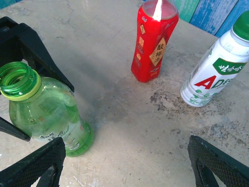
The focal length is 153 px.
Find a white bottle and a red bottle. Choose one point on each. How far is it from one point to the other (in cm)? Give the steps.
White bottle: at (214, 70), depth ≈ 25.0 cm
Red bottle: at (155, 43), depth ≈ 27.1 cm
Difference in the image plane ≈ 10.6 cm
Depth difference = 27.1 - 25.0 = 2.1 cm
Straight-line distance = √(difference in the image plane² + depth difference²) = √(10.6² + 2.1²) = 10.8 cm
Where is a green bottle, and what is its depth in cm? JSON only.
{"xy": [47, 109], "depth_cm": 14.2}
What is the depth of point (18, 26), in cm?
16.0
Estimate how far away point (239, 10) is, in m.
0.418
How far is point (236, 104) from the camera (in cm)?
35.9
